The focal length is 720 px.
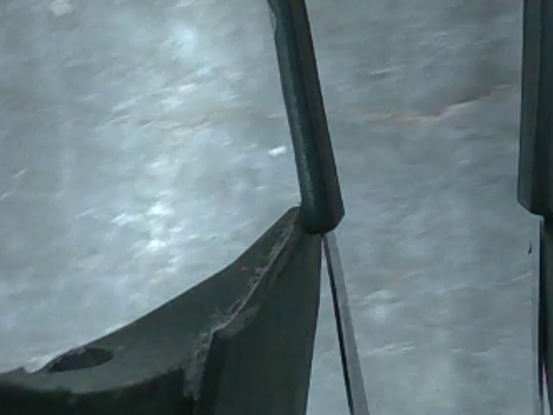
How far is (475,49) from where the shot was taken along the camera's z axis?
0.684ft

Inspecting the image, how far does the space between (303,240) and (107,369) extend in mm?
57

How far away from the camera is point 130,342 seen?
88 mm

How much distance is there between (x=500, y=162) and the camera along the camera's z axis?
0.22 m

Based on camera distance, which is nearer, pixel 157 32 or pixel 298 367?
pixel 298 367

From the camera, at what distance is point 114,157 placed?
245 mm

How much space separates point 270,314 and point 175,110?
0.15 metres

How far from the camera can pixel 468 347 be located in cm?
23.4

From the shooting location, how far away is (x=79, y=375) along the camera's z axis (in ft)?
0.23

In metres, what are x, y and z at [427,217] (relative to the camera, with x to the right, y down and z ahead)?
(0.048, 0.003, 0.226)

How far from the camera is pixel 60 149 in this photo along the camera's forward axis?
0.814 ft

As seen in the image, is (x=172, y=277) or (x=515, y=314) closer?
(x=515, y=314)

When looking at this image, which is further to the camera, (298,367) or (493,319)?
(493,319)

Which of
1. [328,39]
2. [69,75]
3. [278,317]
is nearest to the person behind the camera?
[278,317]

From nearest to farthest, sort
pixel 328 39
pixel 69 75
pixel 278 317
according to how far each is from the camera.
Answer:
1. pixel 278 317
2. pixel 328 39
3. pixel 69 75

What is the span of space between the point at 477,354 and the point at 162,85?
133mm

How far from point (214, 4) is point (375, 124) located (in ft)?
0.20

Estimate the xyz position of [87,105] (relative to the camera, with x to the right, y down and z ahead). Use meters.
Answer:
(-0.058, -0.033, 0.242)

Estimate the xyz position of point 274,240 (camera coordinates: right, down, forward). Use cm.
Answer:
(0.0, 0.5, 12.5)

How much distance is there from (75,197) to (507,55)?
0.14 metres

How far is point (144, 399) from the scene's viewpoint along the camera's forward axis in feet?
0.20

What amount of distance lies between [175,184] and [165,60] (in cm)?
3.9

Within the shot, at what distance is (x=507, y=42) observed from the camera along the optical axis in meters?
0.21
